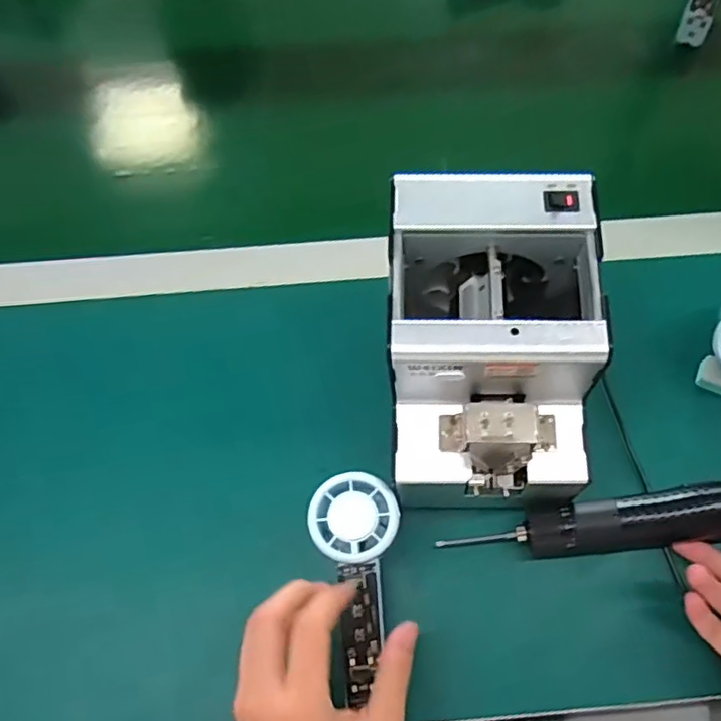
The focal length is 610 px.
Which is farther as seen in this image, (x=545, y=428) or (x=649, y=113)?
(x=649, y=113)

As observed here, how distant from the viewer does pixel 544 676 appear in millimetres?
395

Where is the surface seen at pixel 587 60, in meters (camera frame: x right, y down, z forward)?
(0.286, -0.364, 0.777)

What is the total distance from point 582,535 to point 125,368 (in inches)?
17.25

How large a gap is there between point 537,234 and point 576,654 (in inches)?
11.29

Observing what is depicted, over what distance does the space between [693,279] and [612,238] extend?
87mm

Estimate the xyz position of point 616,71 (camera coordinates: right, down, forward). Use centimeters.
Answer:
(32.6, -35.6, 78.3)

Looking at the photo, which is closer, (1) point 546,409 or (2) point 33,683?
(1) point 546,409

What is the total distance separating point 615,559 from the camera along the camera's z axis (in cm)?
40.8

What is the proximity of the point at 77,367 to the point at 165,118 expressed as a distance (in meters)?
0.705

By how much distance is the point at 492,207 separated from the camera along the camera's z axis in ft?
1.235

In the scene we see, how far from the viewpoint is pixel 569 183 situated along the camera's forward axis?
0.374 metres

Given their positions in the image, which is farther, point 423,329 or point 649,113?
point 649,113

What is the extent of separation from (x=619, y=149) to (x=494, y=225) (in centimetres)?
60.5

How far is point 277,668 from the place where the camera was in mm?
317

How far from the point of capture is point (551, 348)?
1.094ft

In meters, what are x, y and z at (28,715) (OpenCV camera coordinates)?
(-0.260, 0.284, 0.487)

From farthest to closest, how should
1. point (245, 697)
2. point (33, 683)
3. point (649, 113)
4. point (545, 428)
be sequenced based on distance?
1. point (649, 113)
2. point (33, 683)
3. point (545, 428)
4. point (245, 697)

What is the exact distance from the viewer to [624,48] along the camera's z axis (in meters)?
0.759

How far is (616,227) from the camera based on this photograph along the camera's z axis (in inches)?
22.72

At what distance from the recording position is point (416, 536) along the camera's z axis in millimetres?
435

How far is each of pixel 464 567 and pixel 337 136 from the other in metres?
0.807

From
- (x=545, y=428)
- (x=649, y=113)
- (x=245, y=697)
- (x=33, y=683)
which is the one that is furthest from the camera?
(x=649, y=113)
